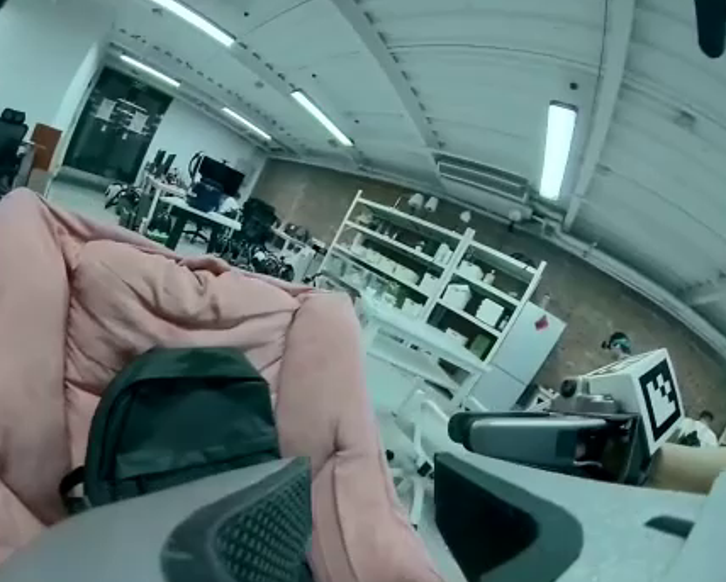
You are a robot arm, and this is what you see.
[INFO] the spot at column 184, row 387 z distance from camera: 26 centimeters
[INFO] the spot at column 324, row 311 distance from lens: 54 centimeters
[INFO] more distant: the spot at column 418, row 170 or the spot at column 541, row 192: the spot at column 418, row 170
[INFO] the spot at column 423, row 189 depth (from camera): 412 centimeters
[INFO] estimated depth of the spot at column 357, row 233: 431 centimeters
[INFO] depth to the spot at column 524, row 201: 289 centimeters
